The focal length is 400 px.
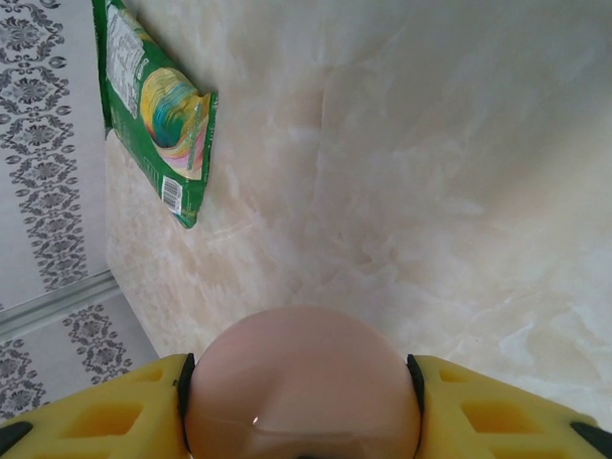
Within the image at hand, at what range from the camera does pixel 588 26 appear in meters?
0.11

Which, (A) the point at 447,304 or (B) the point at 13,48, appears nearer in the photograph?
(A) the point at 447,304

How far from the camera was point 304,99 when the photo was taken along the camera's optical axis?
0.21 meters

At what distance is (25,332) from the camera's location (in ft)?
2.19

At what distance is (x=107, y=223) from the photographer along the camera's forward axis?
617 millimetres

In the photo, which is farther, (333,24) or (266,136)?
(266,136)

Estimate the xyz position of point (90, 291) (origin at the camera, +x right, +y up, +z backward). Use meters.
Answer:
(-0.403, -0.116, -0.728)

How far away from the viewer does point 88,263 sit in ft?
2.25

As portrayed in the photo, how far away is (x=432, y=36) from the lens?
0.485ft

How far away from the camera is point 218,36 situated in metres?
0.24

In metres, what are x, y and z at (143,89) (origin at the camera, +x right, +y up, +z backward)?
(-0.117, 0.101, -0.281)

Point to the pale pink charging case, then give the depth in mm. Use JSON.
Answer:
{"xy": [302, 371], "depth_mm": 72}

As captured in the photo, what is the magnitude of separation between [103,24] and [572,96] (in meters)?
0.33

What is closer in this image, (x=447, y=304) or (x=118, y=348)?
(x=447, y=304)

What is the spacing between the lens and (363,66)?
17.4 cm

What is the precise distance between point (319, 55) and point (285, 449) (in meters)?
0.17

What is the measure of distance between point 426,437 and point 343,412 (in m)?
0.02

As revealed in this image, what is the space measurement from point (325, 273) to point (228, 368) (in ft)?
0.57
